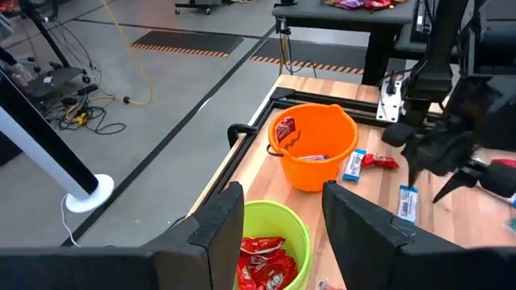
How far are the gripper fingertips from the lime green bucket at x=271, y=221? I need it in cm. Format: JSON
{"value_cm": 34.6}
